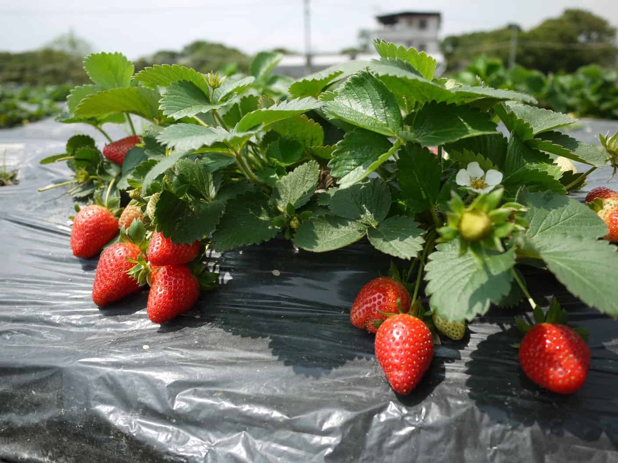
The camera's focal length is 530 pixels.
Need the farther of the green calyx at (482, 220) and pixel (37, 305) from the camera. pixel (37, 305)
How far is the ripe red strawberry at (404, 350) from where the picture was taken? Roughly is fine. 28cm
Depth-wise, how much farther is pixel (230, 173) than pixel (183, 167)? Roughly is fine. 6cm
